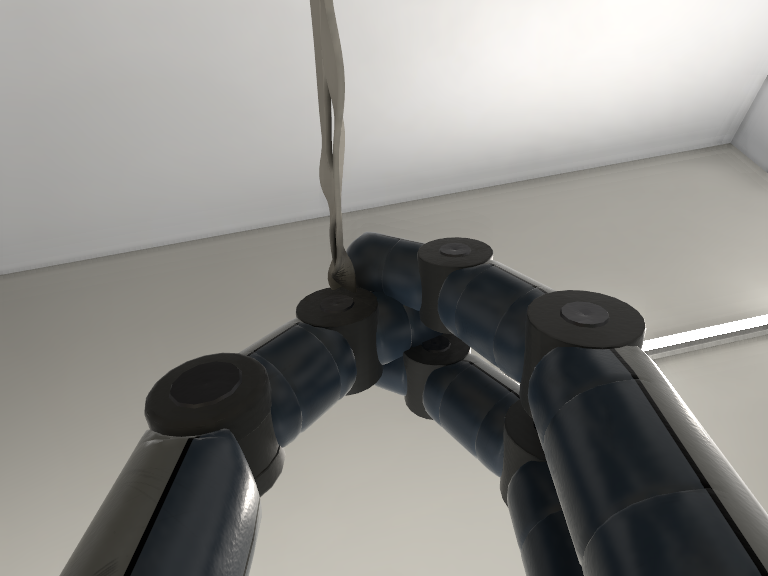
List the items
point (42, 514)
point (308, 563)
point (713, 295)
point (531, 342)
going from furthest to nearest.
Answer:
point (713, 295) → point (42, 514) → point (308, 563) → point (531, 342)

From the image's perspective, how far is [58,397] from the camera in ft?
4.530

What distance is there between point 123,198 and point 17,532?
3.236ft

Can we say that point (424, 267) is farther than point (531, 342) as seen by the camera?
Yes

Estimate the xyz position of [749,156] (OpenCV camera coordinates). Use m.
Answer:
(1.435, -0.516, 1.898)

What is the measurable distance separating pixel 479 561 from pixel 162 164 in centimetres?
143.0

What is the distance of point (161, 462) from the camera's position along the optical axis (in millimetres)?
67

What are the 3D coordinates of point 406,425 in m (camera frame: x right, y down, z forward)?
(0.059, 0.359, 1.262)

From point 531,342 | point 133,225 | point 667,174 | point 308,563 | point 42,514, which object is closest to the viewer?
point 531,342

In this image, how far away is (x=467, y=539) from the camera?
3.537 feet

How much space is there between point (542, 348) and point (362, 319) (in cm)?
4.0

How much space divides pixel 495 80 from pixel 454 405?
165.2 cm

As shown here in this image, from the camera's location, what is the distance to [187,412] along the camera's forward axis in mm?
77

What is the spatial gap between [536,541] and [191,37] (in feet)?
4.937

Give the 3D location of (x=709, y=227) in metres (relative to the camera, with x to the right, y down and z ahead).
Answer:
(1.121, -0.208, 1.666)

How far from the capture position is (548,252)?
1.635 meters

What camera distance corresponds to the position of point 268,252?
1718 millimetres

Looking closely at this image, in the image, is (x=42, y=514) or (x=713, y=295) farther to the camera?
(x=713, y=295)

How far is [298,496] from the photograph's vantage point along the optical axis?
1161 mm

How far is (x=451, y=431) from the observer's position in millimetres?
101

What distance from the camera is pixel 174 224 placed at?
1.717 metres

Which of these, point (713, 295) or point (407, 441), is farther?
point (713, 295)

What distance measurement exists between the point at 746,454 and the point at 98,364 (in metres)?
1.757
